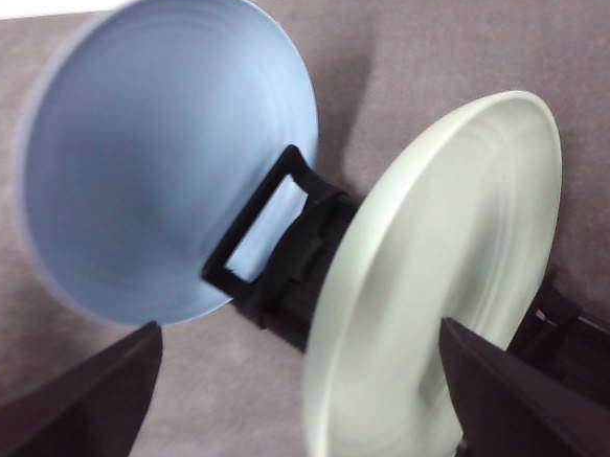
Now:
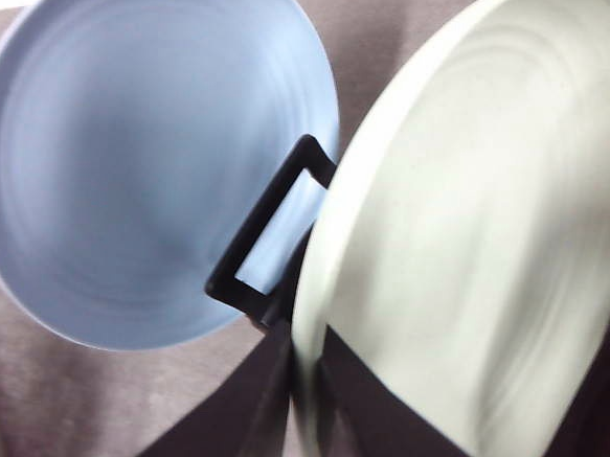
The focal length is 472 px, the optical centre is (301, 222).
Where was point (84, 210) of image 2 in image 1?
[101, 202]
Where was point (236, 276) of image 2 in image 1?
[225, 266]
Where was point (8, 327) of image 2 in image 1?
[0, 315]
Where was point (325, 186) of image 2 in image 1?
[305, 190]
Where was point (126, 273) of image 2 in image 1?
[131, 259]
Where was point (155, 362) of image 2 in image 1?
hidden
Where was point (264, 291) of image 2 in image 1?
[247, 280]
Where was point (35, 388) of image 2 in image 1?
[27, 370]
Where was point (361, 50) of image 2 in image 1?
[336, 74]
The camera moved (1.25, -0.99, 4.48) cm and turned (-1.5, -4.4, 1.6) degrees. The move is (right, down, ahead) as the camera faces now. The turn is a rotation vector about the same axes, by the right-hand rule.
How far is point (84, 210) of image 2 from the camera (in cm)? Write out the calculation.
In image 1: (101, 202)
Lens distortion: small
With the camera's turn undone = (101, 202) rotated by (1.5, 4.4, -1.6) degrees = (142, 195)
Shift in x = 142 - 84 = 58 px
Pixels from centre = 142 - 301 = -159 px
Depth = (focal length * move right - pixels from centre * move ahead) / shift = (472 * 1.25 - (-159) * 4.48) / 58 = (590 - (-712.32)) / 58 = 1302.32 / 58 = 22.5 cm
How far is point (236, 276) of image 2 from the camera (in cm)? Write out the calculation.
In image 1: (225, 266)
Lens distortion: small
With the camera's turn undone = (225, 266) rotated by (1.5, 4.4, -1.6) degrees = (263, 255)
Shift in x = 263 - 236 = 27 px
Pixels from centre = 263 - 301 = -38 px
Depth = (focal length * move right - pixels from centre * move ahead) / shift = (472 * 1.25 - (-38) * 4.48) / 27 = (590 - (-170.24)) / 27 = 760.24 / 27 = 28.2 cm
